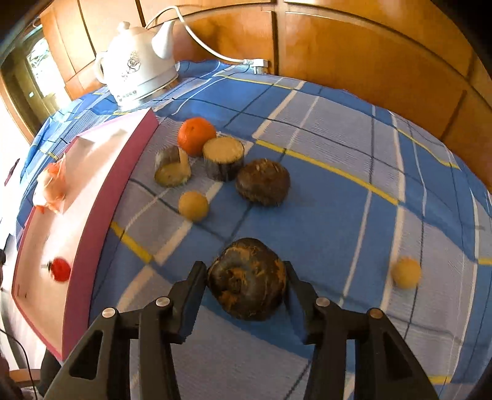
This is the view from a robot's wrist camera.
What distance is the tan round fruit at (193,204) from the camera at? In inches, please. 5.4
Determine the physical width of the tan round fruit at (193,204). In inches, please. 0.9
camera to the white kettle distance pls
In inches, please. 8.9
